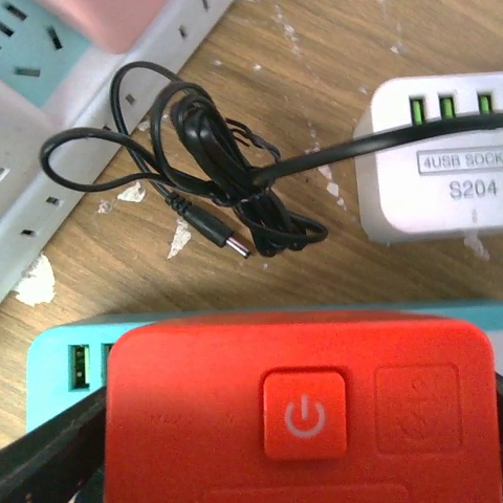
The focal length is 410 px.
If this scene were split into depth-ordered layers for compositing, would the layer for the teal power strip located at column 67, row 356 sit below the layer for the red cube adapter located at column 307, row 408? yes
Which side of the teal power strip, right or left in the image, would need padding to protect it from a sideways knock against the red cube adapter? right
Taking rightward in the camera view as positive, is the sideways position of the teal power strip minus that of the gripper positive or negative? negative
Would the camera flash's light be stronger by the time it reached the teal power strip than at the red cube adapter? no
